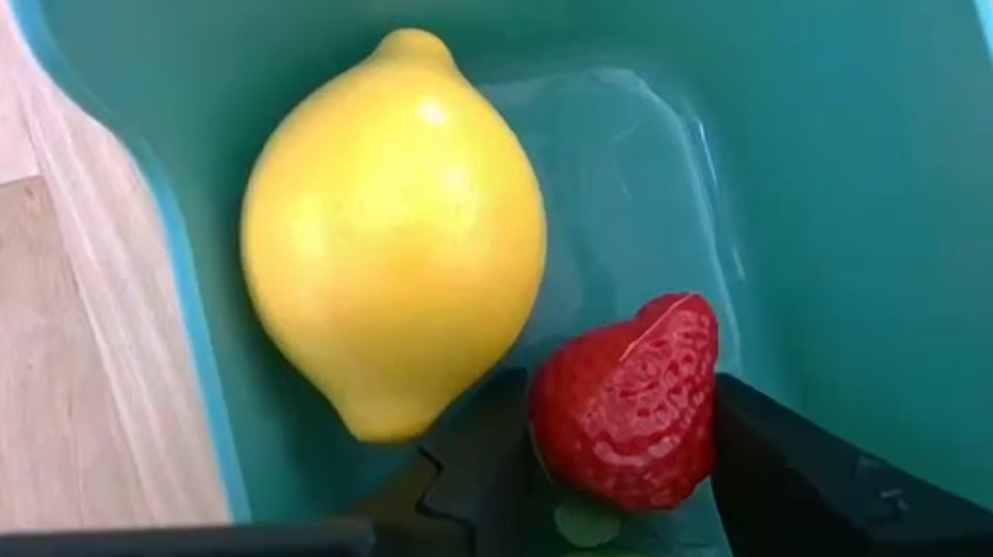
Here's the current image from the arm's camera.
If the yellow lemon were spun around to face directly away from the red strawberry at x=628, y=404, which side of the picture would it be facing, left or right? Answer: left
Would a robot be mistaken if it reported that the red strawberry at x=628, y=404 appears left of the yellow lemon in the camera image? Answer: yes
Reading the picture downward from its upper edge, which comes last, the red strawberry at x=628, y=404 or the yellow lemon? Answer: the red strawberry
